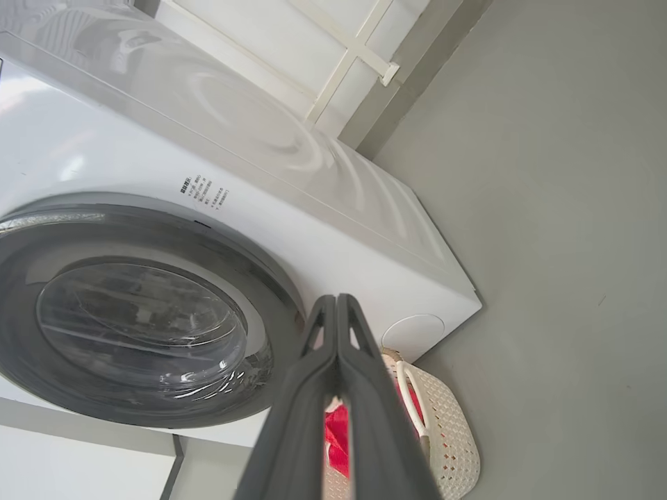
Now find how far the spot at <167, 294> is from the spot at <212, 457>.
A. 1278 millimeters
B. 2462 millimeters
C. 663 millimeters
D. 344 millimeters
A

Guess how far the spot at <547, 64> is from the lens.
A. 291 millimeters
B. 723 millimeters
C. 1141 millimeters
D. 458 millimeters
B

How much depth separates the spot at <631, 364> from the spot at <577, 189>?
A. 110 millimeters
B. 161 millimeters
B

